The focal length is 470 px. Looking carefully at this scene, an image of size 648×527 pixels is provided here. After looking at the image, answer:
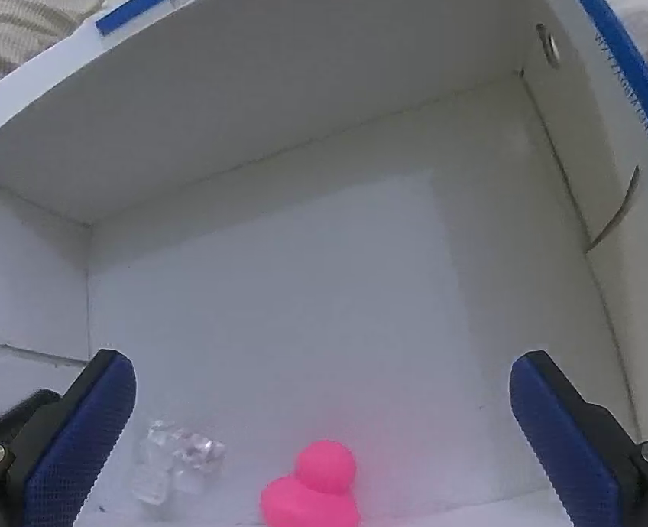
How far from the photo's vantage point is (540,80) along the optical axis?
209 millimetres

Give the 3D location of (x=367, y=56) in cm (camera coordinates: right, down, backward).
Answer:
(2.1, -9.9, -21.0)

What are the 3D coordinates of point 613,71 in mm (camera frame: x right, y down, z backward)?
(85, -54, -110)

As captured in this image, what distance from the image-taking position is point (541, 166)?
217mm

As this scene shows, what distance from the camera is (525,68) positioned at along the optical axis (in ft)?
0.734

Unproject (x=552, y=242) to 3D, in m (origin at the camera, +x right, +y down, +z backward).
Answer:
(0.110, -0.009, -0.208)

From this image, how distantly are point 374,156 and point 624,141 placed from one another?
147mm

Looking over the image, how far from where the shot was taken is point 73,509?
7.3 cm

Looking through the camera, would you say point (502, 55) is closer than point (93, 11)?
Yes

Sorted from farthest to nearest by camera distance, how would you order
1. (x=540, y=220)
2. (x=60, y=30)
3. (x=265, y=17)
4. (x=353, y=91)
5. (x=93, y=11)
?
(x=93, y=11) → (x=60, y=30) → (x=353, y=91) → (x=540, y=220) → (x=265, y=17)

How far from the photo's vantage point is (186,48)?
0.189 meters

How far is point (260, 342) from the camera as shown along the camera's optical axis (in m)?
0.253

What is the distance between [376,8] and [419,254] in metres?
0.120

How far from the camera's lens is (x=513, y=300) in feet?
0.687

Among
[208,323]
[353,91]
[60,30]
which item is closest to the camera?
[353,91]

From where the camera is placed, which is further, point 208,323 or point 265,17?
point 208,323

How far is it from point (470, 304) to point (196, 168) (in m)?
0.182

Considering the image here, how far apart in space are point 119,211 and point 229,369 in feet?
0.494

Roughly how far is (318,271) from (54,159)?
0.563 feet

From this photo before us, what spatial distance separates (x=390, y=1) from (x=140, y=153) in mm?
166

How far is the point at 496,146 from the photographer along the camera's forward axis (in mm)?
229

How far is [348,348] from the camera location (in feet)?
0.768

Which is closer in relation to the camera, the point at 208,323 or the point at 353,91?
the point at 353,91
